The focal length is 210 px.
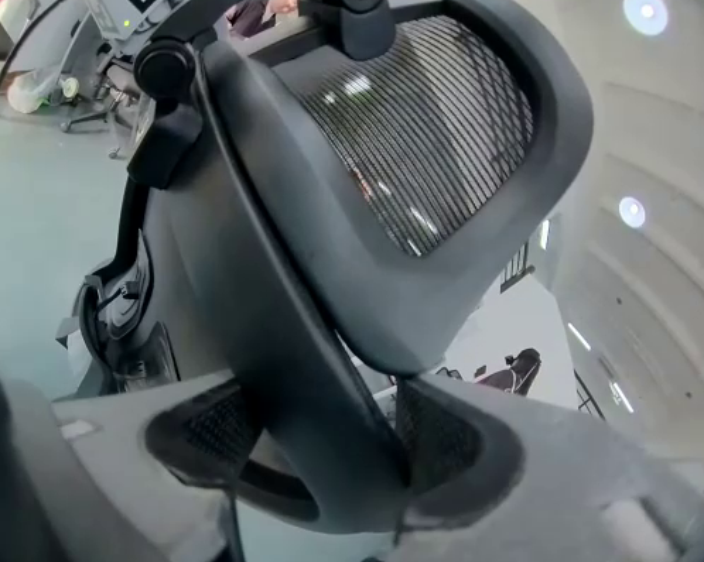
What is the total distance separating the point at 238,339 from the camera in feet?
0.487

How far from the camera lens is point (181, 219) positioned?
0.496 ft

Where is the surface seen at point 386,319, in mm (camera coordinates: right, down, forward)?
(23, 26, 141)

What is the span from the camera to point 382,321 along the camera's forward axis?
141 mm

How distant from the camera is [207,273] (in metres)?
0.147

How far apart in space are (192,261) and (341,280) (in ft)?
0.423

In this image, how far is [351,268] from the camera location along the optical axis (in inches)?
5.31

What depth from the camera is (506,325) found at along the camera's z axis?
3.804 metres

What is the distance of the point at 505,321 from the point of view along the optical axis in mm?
3868

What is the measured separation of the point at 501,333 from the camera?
3.772m

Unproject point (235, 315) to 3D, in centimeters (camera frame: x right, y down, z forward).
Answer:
(-8.7, 2.7, 14.5)

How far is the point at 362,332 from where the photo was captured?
140 mm

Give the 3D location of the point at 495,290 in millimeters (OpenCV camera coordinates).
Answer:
(2971, 233, 4033)
